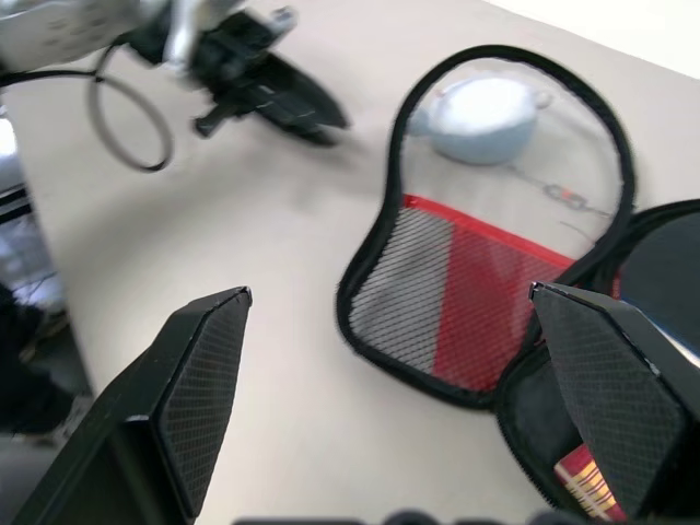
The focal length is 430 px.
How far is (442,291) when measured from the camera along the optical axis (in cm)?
27.6

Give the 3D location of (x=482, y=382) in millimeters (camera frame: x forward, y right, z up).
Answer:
(242, 78, -68)

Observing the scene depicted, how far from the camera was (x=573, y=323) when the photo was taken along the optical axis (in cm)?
8.7

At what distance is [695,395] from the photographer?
0.059 m

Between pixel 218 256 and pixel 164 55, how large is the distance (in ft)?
0.454

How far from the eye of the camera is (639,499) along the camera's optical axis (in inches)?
2.60

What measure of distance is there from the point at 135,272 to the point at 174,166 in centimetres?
10.5

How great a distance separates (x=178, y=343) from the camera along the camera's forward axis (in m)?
0.071

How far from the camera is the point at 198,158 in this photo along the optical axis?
0.364m

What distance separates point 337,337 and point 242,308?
17.0cm

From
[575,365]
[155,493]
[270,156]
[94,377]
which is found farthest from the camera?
[270,156]

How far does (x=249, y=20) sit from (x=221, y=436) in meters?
0.279

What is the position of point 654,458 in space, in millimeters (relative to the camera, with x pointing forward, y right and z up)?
(63, 46, -29)

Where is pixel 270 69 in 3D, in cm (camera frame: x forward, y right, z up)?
(29.5, -5.2, 13.4)

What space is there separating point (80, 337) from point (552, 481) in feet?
0.950

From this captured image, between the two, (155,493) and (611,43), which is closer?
(155,493)

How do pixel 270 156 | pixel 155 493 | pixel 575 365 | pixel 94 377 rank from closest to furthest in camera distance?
pixel 155 493 < pixel 575 365 < pixel 94 377 < pixel 270 156

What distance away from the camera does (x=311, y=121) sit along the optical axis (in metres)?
0.309

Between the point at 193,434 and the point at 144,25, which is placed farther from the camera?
the point at 144,25

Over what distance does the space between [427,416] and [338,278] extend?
4.18 inches

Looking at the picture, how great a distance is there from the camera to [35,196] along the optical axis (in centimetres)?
35.0

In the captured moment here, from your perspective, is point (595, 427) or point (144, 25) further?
point (144, 25)

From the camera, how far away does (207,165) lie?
35.9 cm
